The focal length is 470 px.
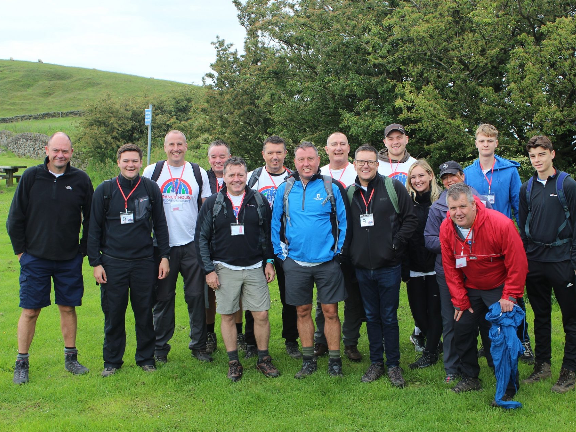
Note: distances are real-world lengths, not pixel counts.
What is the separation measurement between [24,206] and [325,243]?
3.26m

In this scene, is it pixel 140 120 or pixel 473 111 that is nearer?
pixel 473 111

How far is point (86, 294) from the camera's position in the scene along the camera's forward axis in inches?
359

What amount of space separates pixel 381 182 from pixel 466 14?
23.2 feet

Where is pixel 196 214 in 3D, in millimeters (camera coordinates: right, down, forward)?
(-1115, -23, 5830)

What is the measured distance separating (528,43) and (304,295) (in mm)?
7113

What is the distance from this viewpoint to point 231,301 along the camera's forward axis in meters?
5.19

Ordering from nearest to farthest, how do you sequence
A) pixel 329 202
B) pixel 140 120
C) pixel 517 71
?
pixel 329 202 → pixel 517 71 → pixel 140 120

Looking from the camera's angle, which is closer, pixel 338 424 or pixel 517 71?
pixel 338 424

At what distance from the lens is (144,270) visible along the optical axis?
537cm

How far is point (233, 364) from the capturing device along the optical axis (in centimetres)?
523

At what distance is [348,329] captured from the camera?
223 inches

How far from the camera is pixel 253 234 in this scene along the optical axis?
205 inches

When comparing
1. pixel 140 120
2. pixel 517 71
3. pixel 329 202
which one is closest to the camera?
pixel 329 202

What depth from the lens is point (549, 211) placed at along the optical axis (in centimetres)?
455

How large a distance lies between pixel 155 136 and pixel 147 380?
69.6 feet

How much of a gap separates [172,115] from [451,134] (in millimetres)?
20917

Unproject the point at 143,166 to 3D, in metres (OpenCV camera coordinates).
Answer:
(-6.15, -2.09, 20.32)

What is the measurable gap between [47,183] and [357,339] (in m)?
3.93

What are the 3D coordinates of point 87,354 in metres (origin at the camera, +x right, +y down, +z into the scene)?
(-2.52, 1.74, 6.00)

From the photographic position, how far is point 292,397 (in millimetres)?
4668

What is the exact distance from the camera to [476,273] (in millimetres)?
4370

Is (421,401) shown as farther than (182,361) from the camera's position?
No
